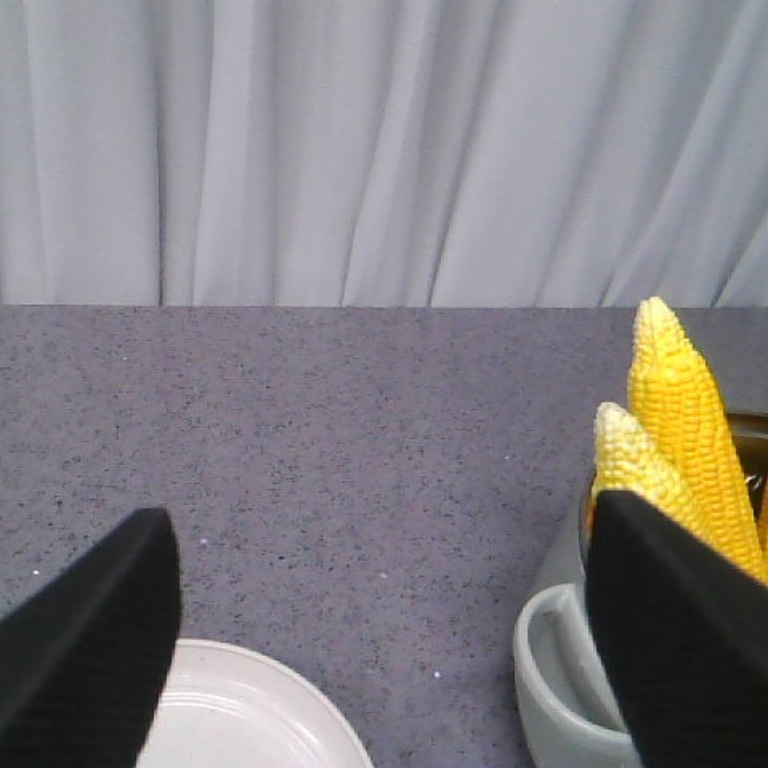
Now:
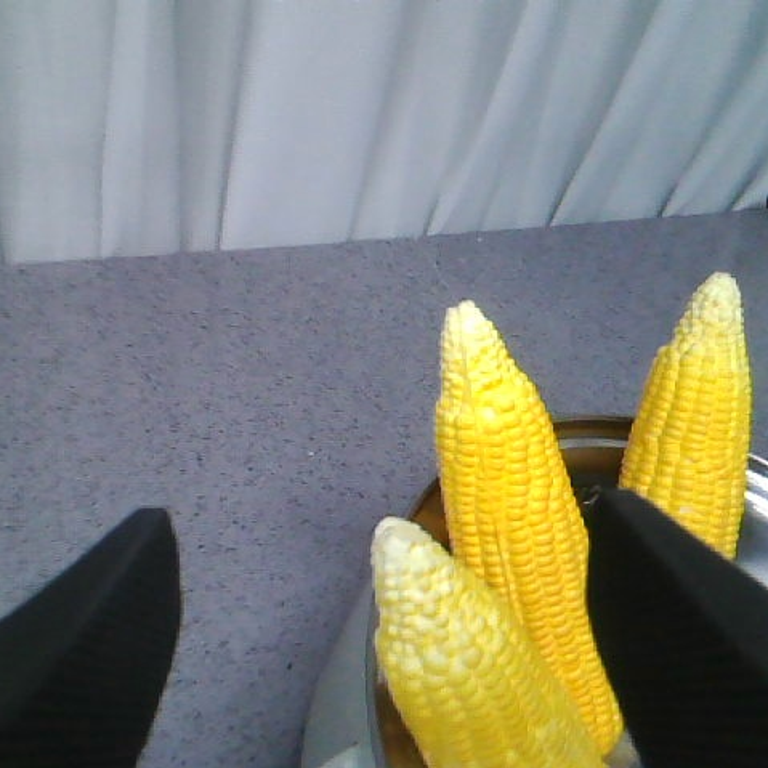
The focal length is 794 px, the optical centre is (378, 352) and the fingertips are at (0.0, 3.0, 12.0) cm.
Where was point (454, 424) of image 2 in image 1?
[644, 380]
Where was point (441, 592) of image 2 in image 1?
[641, 448]
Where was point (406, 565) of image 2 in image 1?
[619, 426]
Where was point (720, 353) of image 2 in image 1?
out of view
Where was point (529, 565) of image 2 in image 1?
[699, 485]
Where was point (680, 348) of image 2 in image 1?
out of view
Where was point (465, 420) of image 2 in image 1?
[652, 377]
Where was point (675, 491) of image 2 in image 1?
out of view
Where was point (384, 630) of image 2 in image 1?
[600, 477]
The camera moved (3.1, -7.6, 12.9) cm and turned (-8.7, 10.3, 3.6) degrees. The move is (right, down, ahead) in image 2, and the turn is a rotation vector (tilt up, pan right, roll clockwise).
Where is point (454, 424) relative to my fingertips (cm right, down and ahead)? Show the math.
Match in image 1: (644, 380)
Lens distortion: small
With the camera's turn undone = (644, 380) rotated by (8.7, -10.3, -3.6) degrees = (491, 248)
Shift in y = 248 - 424 = -176 px
Pixels from centre = 248 - 352 = -104 px
Depth = (focal length * move down - pixels from centre * move ahead) / shift = (794 * (-7.6) - (-104) * 12.9) / (-176) = (-6034.4 - (-1341.6)) / (-176) = -4692.8 / (-176) = 26.7 cm
Right of the camera = (x - centre x) * depth / focal length = (454 - 378) * 26.7 / 794 = 2.6 cm
Down from the camera = (y - centre y) * depth / focal length = (424 - 352) * 26.7 / 794 = 2.4 cm
Offset = (right, down, depth) - fingertips = (2.6, 2.4, 26.7) - (0.0, 3.0, 12.0) = (2.6, -0.6, 14.7) cm
Between the fingers? no
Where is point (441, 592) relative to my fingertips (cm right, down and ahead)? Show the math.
Match in image 1: (641, 448)
Lens distortion: small
With the camera's turn undone = (641, 448) rotated by (8.7, -10.3, -3.6) degrees = (490, 314)
Shift in y = 314 - 592 = -278 px
Pixels from centre = 314 - 352 = -38 px
Depth = (focal length * move down - pixels from centre * move ahead) / shift = (794 * (-7.6) - (-38) * 12.9) / (-278) = (-6034.4 - (-490.2)) / (-278) = -5544.2 / (-278) = 19.9 cm
Right of the camera = (x - centre x) * depth / focal length = (441 - 378) * 19.9 / 794 = 1.6 cm
Down from the camera = (y - centre y) * depth / focal length = (592 - 352) * 19.9 / 794 = 6.0 cm
Offset = (right, down, depth) - fingertips = (1.6, 6.0, 19.9) - (0.0, 3.0, 12.0) = (1.6, 3.0, 7.9) cm
Between the fingers? no
